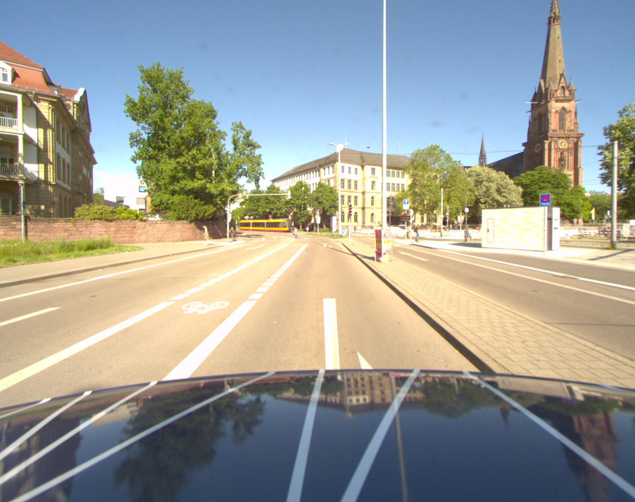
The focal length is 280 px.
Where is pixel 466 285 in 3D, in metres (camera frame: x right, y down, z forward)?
(4.15, 0.93, 7.80)

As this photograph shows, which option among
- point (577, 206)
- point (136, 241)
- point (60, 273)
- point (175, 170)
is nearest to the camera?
point (60, 273)

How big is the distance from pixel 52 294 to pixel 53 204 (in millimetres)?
31311

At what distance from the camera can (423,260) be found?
13.2 metres

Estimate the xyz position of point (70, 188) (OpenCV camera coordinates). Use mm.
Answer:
(-33831, -8579, 38475)

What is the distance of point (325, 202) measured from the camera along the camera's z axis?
217 feet

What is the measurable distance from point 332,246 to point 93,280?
53.6ft

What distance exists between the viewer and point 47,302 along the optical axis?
7.17m

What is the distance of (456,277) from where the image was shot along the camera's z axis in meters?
8.95

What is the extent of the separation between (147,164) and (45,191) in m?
9.99

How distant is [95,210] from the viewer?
78.1 ft

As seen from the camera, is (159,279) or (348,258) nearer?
(159,279)

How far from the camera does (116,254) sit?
16.7 m

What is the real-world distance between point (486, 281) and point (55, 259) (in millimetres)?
18136

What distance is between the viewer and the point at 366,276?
364 inches

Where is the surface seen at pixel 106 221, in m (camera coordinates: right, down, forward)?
(-17.90, -2.60, 24.03)

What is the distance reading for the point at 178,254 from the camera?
18286 mm

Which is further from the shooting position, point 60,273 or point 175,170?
point 175,170

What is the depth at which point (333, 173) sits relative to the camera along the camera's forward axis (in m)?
75.8

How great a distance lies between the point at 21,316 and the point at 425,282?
9.14 m

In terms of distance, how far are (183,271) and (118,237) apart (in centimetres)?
1799

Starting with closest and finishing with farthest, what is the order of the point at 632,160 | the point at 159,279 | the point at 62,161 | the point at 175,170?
the point at 159,279 < the point at 175,170 < the point at 62,161 < the point at 632,160

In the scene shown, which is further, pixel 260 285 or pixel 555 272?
pixel 555 272
